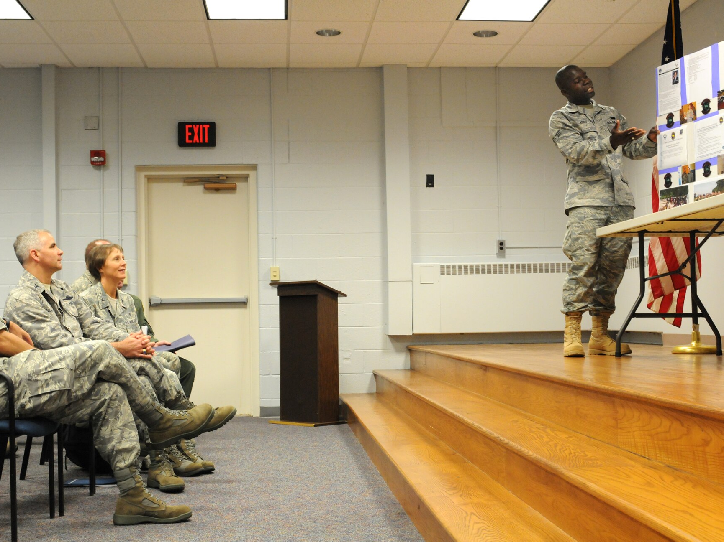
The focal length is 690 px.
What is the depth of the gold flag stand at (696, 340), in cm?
367.6
